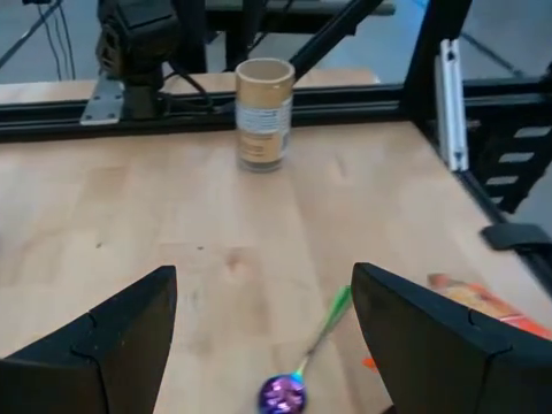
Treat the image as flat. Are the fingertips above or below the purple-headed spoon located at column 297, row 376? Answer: above
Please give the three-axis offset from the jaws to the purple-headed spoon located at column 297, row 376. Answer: 3.9 cm right / 14.3 cm down / 10.9 cm forward
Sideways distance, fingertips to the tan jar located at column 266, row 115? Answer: 2.8 cm right
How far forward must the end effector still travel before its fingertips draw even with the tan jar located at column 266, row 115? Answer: 29.1 cm
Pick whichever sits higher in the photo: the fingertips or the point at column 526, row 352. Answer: the fingertips
